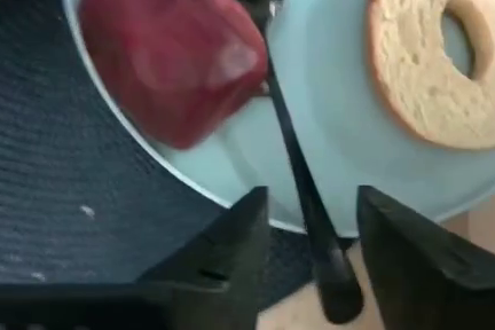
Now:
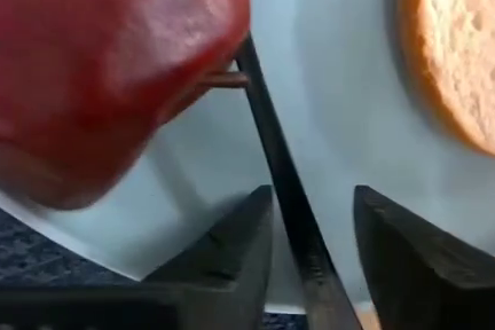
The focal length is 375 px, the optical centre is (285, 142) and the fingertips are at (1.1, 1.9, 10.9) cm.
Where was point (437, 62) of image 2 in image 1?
[387, 84]
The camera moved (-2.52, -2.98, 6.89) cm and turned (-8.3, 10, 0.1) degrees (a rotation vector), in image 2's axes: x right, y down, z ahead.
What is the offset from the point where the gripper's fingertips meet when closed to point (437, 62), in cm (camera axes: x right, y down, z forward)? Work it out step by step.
Same point in image 1: (387, 84)
Lens distortion: small
With the camera's turn undone = (387, 84) rotated by (8.3, -10, -0.1) degrees = (321, 29)
Shift in x = 321 − 437 = -116 px
Pixels from centre = 321 − 285 = 36 px
Depth = (focal length × move right − pixels from centre × move ahead) ÷ shift = (375 × (-2.52) − 36 × 6.89) ÷ (-116) = (-945 − 248.04) ÷ (-116) = -1193.04 ÷ (-116) = 10.3 cm
Right of the camera = (x − centre x) × depth ÷ focal length = (437 − 285) × 10.3 ÷ 375 = 4.2 cm
Down from the camera = (y − centre y) × depth ÷ focal length = (62 − 142) × 10.3 ÷ 375 = -2.2 cm
Offset = (right, down, depth) − fingertips = (4.2, -2.2, 10.3) − (1.1, 1.9, 10.9) = (3.1, -4.1, -0.6) cm
Between the fingers? no
